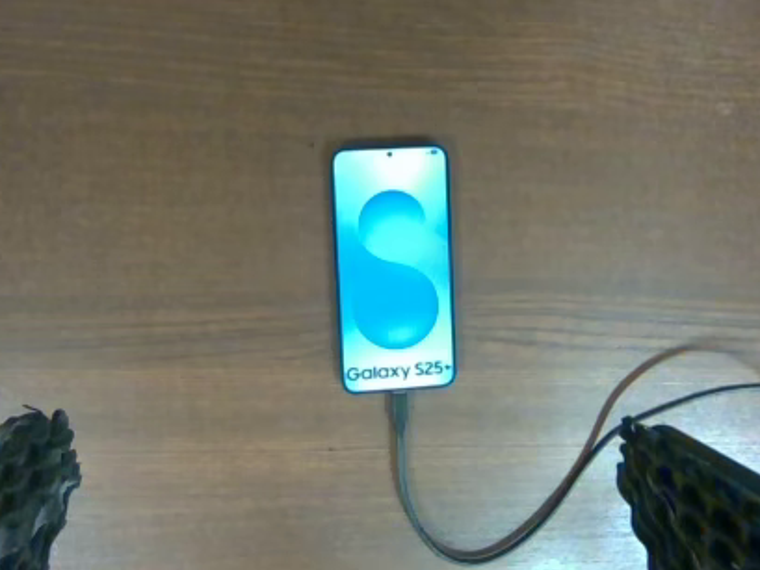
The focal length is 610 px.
required lateral move for the phone near (393,255)	Right.
gripper advance to level with the phone near (393,255)	274 mm.
